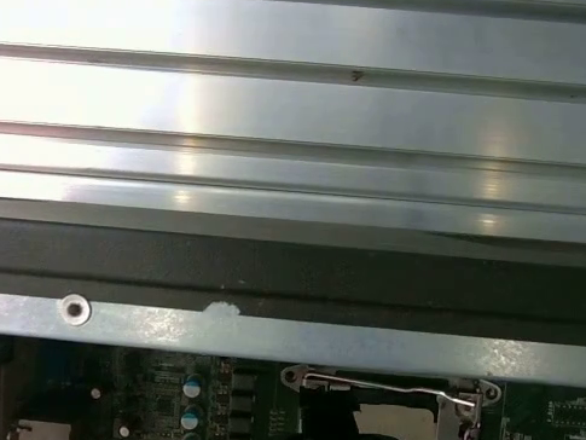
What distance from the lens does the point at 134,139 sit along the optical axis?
0.836 ft

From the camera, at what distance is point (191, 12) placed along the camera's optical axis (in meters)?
0.248

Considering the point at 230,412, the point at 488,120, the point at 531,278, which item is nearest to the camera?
the point at 531,278

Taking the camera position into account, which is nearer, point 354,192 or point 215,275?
point 215,275

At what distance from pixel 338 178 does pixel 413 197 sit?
0.135ft

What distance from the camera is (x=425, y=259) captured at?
72 millimetres

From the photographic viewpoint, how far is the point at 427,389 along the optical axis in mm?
219

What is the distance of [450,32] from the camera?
0.245 metres

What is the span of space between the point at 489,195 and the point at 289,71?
12.4 centimetres

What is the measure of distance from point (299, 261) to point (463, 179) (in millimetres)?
202

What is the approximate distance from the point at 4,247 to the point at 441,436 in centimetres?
20.7

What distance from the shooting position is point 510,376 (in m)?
0.073

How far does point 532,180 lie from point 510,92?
4.8 cm

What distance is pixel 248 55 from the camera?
249mm

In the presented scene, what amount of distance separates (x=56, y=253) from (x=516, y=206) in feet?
0.772

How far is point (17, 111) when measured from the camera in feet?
0.826

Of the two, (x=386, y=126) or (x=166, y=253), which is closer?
(x=166, y=253)

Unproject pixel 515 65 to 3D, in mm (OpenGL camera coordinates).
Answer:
(115, 79, -245)

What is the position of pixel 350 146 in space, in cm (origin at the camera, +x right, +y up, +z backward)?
(3.0, 3.8, -25.1)

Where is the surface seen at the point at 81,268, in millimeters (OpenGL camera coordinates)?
(-33, -8, -74)

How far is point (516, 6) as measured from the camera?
0.244 metres

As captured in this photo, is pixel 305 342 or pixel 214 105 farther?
pixel 214 105

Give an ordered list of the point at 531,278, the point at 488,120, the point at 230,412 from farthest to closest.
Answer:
1. the point at 488,120
2. the point at 230,412
3. the point at 531,278
